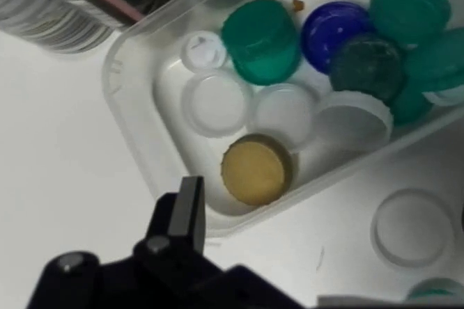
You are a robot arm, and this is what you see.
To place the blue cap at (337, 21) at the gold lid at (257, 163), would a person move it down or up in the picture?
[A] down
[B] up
[A] down
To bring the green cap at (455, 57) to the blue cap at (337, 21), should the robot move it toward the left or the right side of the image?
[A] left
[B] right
[A] left
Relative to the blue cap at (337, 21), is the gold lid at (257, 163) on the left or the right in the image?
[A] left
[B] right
[A] left
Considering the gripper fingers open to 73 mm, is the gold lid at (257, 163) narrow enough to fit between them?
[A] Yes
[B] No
[A] Yes
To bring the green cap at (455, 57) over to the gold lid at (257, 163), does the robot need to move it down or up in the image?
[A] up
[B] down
[B] down
